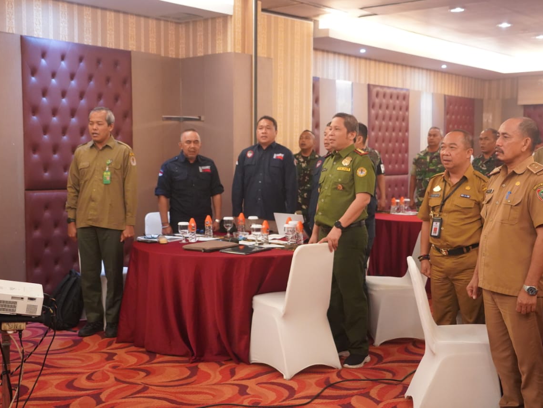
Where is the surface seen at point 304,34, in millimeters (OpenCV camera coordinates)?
(384, -1968, 7188)

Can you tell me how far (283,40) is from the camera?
6.90 meters

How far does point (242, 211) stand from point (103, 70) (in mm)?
1952

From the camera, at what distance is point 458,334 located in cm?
325

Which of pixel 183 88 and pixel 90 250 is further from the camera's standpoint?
pixel 183 88

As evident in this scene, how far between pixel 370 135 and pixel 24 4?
499 centimetres

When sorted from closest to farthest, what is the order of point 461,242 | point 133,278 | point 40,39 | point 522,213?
point 522,213 → point 461,242 → point 133,278 → point 40,39

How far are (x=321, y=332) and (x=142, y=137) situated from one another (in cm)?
333

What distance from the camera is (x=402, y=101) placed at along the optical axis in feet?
30.3

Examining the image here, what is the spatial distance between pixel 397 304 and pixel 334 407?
1.26m

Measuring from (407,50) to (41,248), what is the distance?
17.3 ft

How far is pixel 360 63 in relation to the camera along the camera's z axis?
882 cm

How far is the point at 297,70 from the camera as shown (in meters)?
7.14

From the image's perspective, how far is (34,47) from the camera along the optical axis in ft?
17.9

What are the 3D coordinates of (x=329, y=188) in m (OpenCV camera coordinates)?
(0.38, -0.10, 4.01)

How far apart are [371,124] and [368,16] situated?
1979mm

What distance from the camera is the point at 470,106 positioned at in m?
8.08

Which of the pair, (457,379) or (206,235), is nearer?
(457,379)

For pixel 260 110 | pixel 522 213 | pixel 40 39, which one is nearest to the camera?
pixel 522 213

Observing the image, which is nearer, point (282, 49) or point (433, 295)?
point (433, 295)

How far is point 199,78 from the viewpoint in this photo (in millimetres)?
6458

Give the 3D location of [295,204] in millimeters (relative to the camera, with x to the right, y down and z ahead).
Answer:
(216, 4, 5482)

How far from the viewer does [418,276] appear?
3086 millimetres
